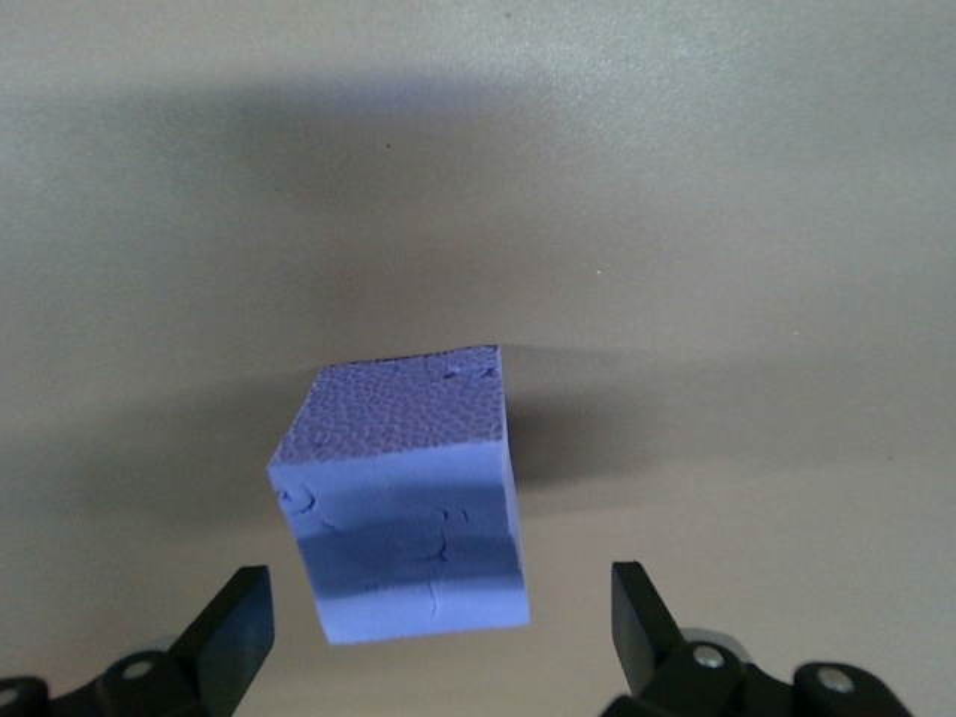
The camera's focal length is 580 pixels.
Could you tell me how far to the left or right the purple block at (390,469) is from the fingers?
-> Left: 1.0 cm.
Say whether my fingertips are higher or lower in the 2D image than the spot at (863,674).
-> Higher.
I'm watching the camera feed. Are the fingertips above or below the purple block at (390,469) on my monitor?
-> Below.
